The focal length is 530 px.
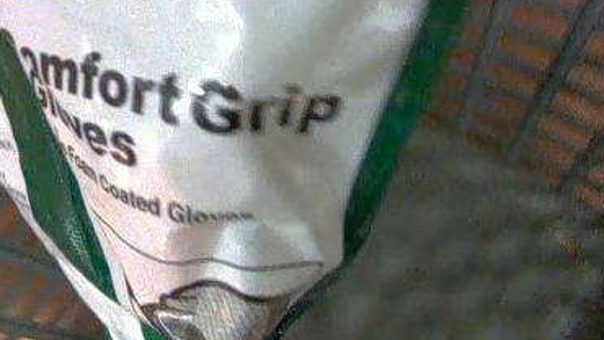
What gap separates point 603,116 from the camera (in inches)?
11.22

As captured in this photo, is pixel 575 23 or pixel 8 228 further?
pixel 575 23

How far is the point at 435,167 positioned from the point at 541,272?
91 mm

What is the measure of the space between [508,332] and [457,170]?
0.350 ft

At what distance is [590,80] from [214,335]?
9.92 inches

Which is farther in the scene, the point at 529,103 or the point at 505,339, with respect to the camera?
the point at 505,339

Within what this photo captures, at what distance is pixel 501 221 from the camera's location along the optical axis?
1.184 feet

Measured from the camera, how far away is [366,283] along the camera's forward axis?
360 millimetres

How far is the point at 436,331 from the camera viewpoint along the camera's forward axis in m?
0.345

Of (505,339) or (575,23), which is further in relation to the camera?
(505,339)

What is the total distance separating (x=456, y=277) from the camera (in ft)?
1.163

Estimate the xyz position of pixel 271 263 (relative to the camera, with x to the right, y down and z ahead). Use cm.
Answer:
(-0.5, 1.4, 7.7)

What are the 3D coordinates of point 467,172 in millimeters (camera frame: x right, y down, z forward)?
(108, 2, 373)

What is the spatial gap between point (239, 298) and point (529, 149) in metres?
0.304

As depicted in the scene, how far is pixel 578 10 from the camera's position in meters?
0.246

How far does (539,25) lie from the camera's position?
26.5 centimetres

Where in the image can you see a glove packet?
[186, 144]

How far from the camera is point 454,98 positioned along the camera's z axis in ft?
1.145
